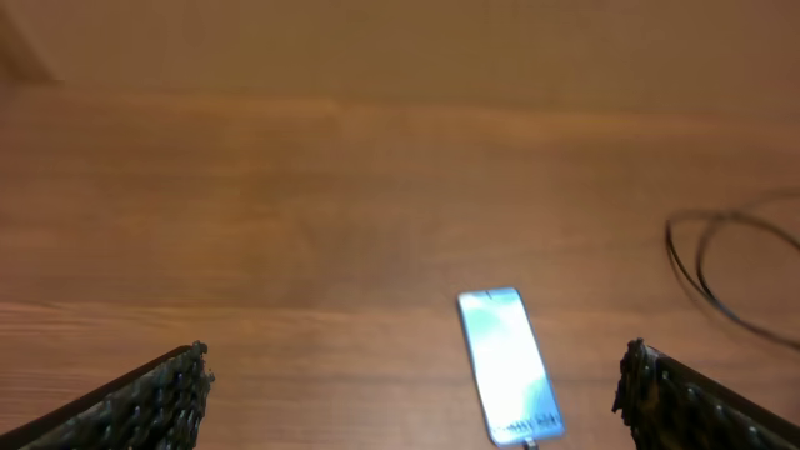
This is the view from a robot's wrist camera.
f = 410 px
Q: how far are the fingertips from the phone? 14.8 inches
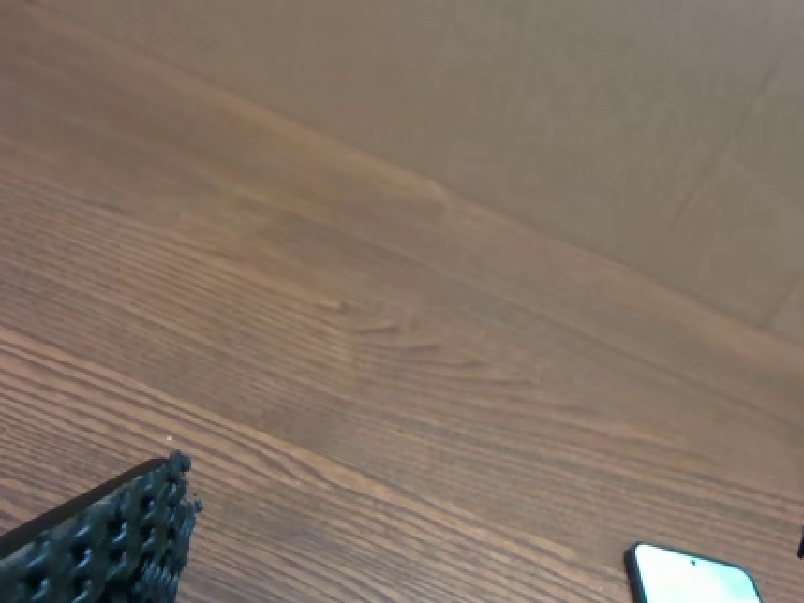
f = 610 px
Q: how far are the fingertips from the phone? 10.6 inches
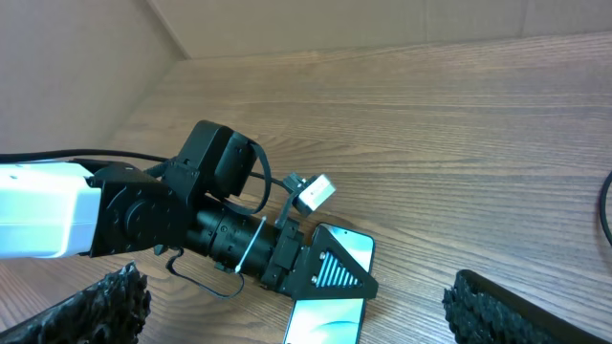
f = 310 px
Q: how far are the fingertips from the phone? 11.1 inches
